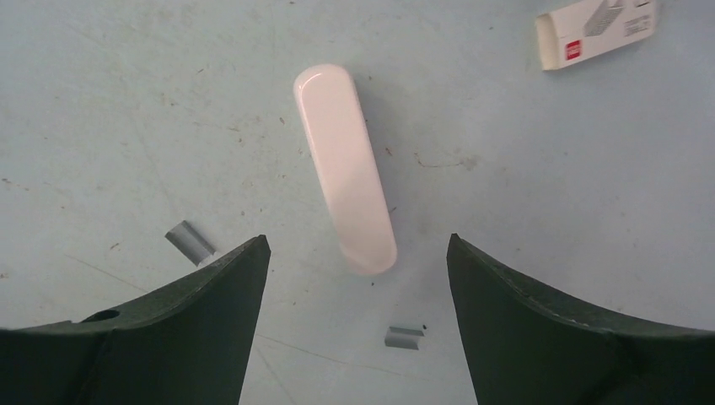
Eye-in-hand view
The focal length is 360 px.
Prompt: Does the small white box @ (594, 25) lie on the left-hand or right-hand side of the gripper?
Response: right

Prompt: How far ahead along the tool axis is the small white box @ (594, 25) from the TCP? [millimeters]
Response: 107 millimeters

